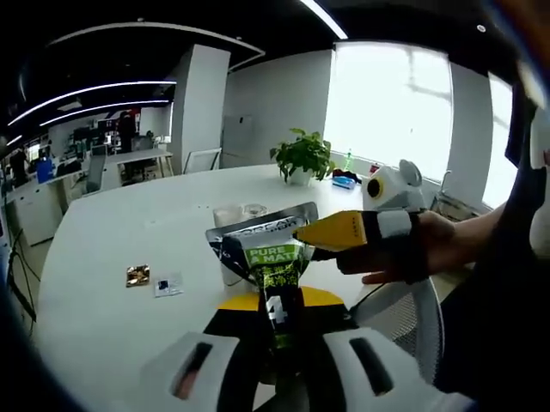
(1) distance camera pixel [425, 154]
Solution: 1620 mm
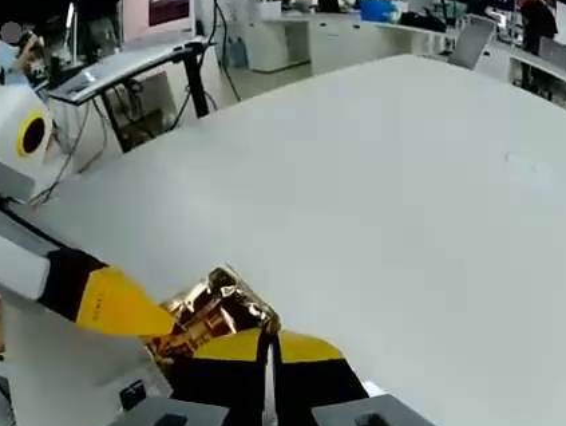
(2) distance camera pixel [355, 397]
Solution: 63 mm
